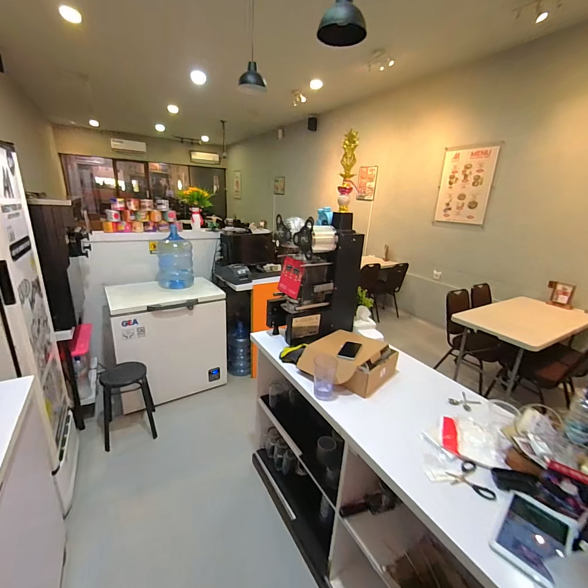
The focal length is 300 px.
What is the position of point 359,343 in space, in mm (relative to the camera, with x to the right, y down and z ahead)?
(275, 210, 1269)

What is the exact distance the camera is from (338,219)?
1411mm

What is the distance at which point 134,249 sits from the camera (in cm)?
256.1

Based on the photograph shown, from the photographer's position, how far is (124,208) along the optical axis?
2.373m

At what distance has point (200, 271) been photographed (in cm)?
278.1

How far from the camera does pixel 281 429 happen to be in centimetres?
149.6

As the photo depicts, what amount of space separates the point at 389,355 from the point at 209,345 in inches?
62.56

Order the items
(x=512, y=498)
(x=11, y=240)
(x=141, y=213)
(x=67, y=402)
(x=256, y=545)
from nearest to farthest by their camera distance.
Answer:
(x=512, y=498) → (x=11, y=240) → (x=256, y=545) → (x=67, y=402) → (x=141, y=213)

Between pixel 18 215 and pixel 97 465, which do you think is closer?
pixel 18 215

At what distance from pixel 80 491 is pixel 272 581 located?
1112mm

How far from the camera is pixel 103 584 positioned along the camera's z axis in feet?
4.032

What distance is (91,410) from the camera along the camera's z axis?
2100 millimetres

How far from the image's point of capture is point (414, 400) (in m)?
1.214

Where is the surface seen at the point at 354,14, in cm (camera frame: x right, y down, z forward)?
(22.9, -106.6, 113.4)

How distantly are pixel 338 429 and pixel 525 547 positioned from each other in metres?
0.501

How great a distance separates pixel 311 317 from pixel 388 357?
0.385 m

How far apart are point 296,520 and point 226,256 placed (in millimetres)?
2098

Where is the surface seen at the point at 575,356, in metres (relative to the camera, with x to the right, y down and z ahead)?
(2.012, 0.445, 2.161)

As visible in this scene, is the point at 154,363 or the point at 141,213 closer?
the point at 154,363

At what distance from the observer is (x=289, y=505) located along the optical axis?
1501 millimetres

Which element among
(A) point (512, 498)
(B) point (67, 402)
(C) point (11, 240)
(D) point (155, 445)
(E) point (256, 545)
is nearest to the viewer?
(A) point (512, 498)

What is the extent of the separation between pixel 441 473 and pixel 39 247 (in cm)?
201.0

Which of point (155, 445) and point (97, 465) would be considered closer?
point (97, 465)
